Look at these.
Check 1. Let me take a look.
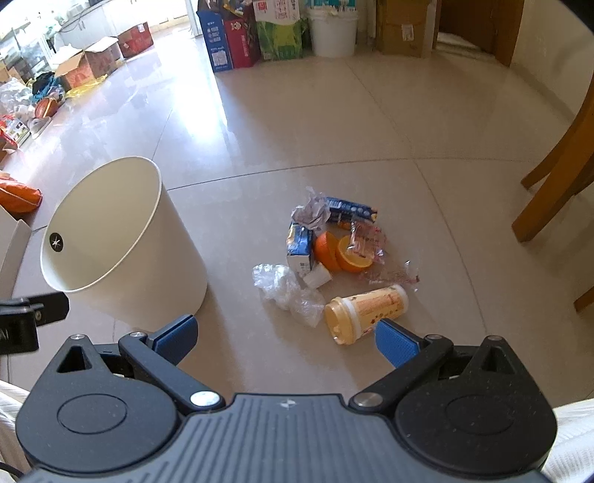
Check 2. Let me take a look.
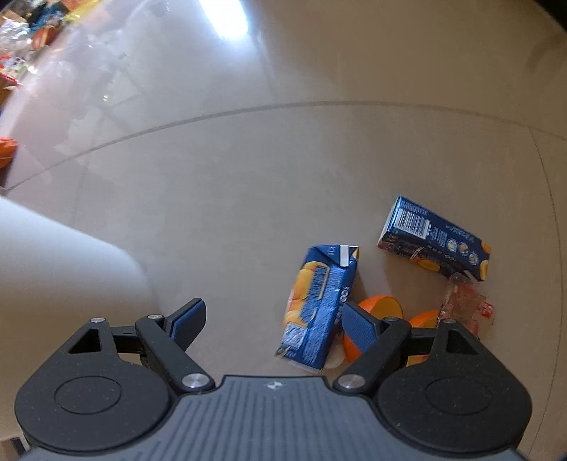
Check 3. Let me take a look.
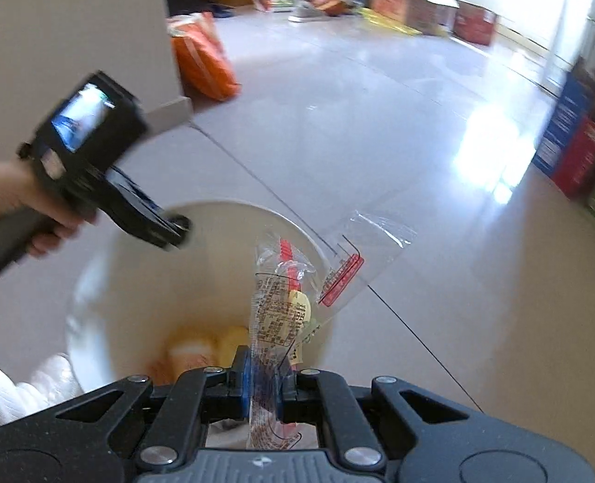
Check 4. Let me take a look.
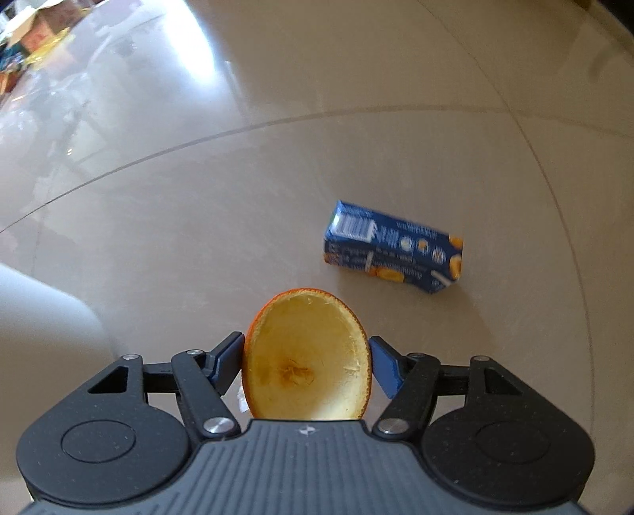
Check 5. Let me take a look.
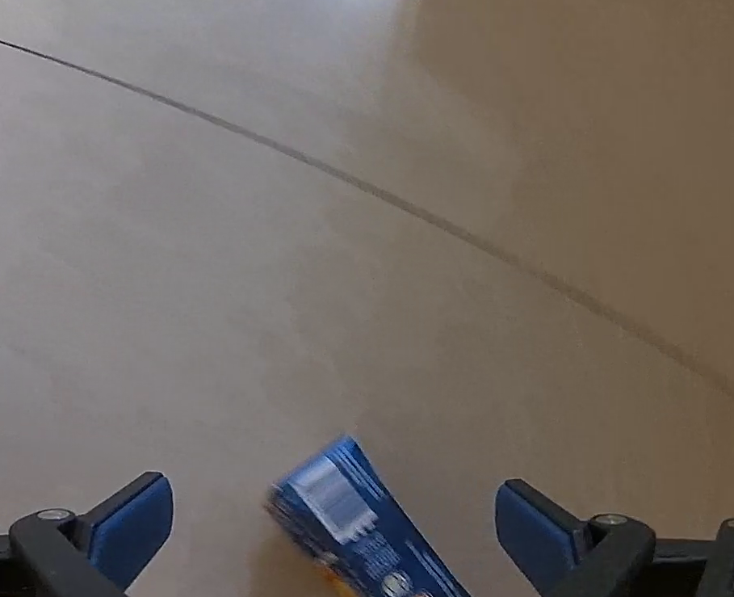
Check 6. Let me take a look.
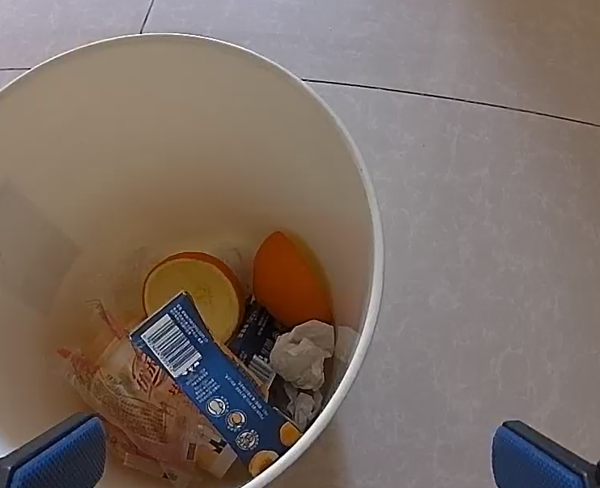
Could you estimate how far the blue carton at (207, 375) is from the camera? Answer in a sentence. It's 25.5 cm away.
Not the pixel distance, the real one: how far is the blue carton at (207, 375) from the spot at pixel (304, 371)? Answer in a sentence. I get 5.5 cm.
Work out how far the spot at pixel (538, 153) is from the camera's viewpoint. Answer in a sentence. The depth is 39.2 cm.
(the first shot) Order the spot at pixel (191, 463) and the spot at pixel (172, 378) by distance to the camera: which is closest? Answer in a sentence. Pretty sure it's the spot at pixel (191, 463).
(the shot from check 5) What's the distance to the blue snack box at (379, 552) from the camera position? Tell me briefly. 22.0 cm, roughly.
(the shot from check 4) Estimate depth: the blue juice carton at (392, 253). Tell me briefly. 21.2 cm or so.
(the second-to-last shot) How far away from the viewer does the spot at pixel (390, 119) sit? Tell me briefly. About 36.8 cm from the camera.
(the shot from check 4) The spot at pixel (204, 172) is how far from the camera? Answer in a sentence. It's about 30.6 cm away.
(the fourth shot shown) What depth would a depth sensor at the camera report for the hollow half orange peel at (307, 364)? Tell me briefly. Close to 12.4 cm.
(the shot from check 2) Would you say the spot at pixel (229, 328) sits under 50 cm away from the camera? yes
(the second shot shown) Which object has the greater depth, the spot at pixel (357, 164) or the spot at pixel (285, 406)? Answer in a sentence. The spot at pixel (357, 164) is deeper.
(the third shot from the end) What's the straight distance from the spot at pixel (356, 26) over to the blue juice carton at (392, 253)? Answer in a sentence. That's roughly 42.3 cm.
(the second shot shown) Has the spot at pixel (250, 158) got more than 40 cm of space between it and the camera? no
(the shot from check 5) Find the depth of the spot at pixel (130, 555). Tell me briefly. Approximately 10.0 cm.
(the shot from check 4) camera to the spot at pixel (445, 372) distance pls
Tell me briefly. Close to 8.5 cm.
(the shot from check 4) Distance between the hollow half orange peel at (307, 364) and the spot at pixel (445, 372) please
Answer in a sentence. My estimate is 6.0 cm.
